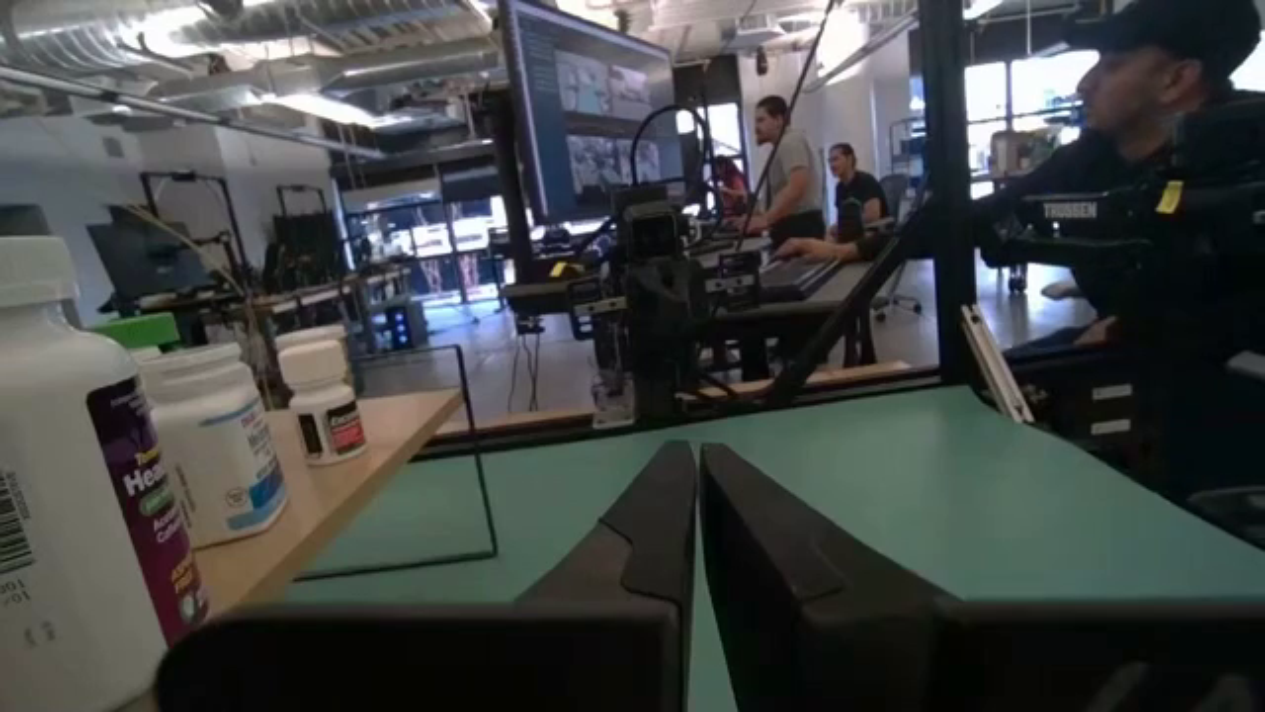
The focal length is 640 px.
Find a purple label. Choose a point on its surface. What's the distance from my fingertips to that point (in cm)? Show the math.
Where the fingertips would meet: at (697, 474), depth ≈ 11.0 cm
Purple label: at (115, 402), depth ≈ 17.9 cm
Forward = object depth - fingertip depth = 17.9 - 11.0 = 6.9 cm
Right of the fingertips ≈ -15.8 cm
Down from the fingertips ≈ -0.8 cm
Straight-line distance = √(forward² + right² + down²) = √(6.9² + (-15.8)² + (-0.8)²) = 17.3 cm
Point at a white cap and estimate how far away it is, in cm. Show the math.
Position in the image: (36, 267)
Edge pixels: (35, 236), (39, 301)
Size in the image = √((39 - 35)² + (301 - 236)²) = 65 px
Real size ≈ 1.8 cm
Depth = focal length × real size / size in the image = 640 × 1.8 / 65 = 17.7 cm
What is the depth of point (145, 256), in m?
3.707
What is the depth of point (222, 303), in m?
3.928
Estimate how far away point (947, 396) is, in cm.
74.2
